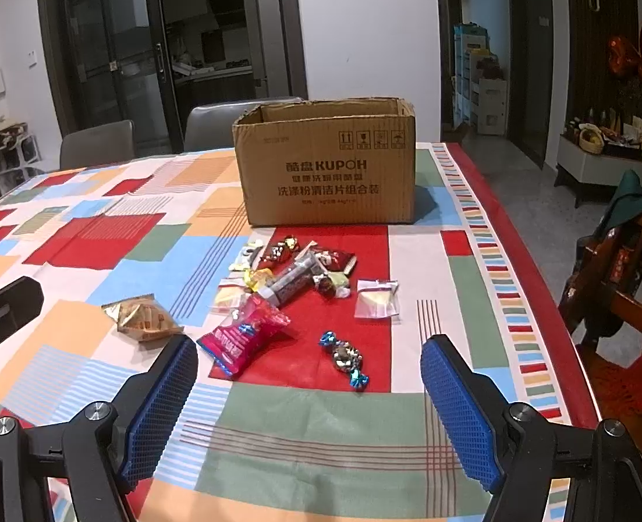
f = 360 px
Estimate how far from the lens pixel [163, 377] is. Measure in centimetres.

9.0

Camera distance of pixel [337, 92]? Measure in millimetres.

1472

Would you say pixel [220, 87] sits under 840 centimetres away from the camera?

Yes

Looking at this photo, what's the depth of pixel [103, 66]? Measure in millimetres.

1569

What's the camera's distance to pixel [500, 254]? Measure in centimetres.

41.5

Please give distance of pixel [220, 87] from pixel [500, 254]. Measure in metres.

3.691

